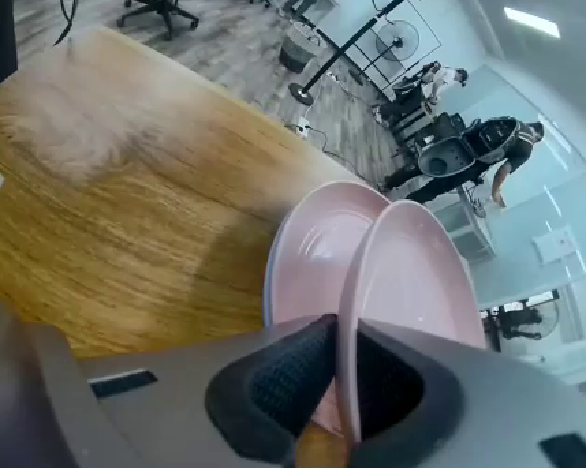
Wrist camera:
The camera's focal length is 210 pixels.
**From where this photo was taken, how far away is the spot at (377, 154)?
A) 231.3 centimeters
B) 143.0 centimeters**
A

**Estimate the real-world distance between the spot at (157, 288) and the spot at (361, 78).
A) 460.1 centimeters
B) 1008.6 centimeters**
A

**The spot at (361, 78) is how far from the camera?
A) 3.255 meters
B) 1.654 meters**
A

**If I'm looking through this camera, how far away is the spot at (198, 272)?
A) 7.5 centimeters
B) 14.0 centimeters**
B

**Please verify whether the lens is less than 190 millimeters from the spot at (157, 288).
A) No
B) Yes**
B

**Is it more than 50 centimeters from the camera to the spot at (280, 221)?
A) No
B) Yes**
A

